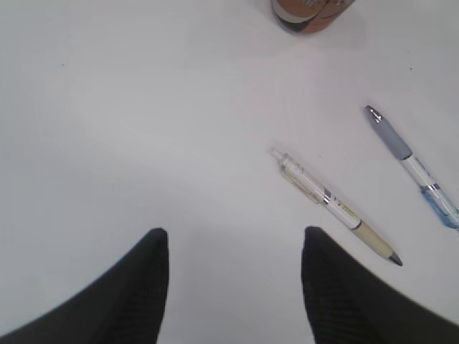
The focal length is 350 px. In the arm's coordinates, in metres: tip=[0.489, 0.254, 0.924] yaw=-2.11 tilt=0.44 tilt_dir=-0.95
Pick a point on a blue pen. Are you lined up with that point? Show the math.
Blue pen: pixel (432, 193)
Where the gripper would land: (195, 206)
Offset right in the picture ~ 0.207 m
Offset up in the picture ~ 0.011 m
Picture right, in the arm's axes = (cos(yaw), sin(yaw)) = (cos(-2.11), sin(-2.11)) = (-0.513, -0.858)
Picture up, in the arm's axes = (-sin(yaw), cos(yaw)) = (0.858, -0.513)
Move = offset right * picture right + offset up * picture up = 0.207 * (-0.513, -0.858) + 0.011 * (0.858, -0.513) = (-0.097, -0.183) m
New position = tip + move = (0.489, 0.254) + (-0.097, -0.183) = (0.392, 0.071) m
Distance to move = sqrt((-0.097)**2 + (-0.183)**2) = 0.207 m
Lined up (within 0.02 m)? 0.207 >= 0.02, so no
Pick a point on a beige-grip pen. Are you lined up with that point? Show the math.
Beige-grip pen: pixel (292, 170)
Where the gripper would land: (195, 206)
Offset right in the picture ~ 0.078 m
Offset up in the picture ~ 0.029 m
Picture right, in the arm's axes = (cos(yaw), sin(yaw)) = (cos(-2.11), sin(-2.11)) = (-0.513, -0.858)
Picture up, in the arm's axes = (-sin(yaw), cos(yaw)) = (0.858, -0.513)
Move = offset right * picture right + offset up * picture up = 0.078 * (-0.513, -0.858) + 0.029 * (0.858, -0.513) = (-0.015, -0.082) m
New position = tip + move = (0.489, 0.254) + (-0.015, -0.082) = (0.474, 0.172) m
Distance to move = sqrt((-0.015)**2 + (-0.082)**2) = 0.083 m
Lined up (within 0.02 m)? 0.083 >= 0.02, so no
